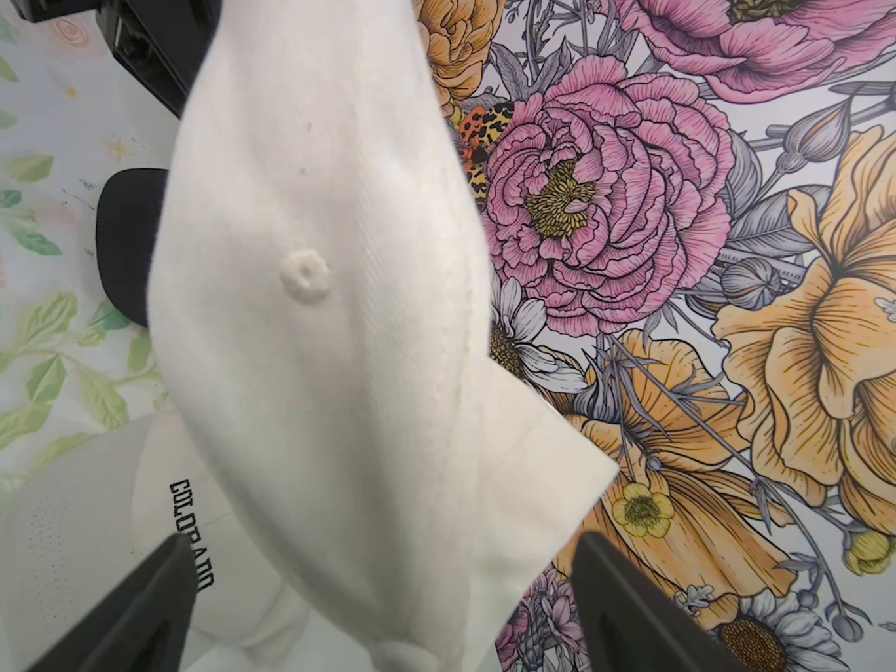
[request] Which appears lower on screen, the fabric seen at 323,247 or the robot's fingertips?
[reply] the robot's fingertips
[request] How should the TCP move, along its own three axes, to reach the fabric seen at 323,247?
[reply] 1.4 centimeters to the left, then 5.5 centimeters up, then 2.5 centimeters forward
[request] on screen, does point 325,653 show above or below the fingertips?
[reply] below
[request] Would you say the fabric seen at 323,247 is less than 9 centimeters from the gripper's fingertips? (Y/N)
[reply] Y
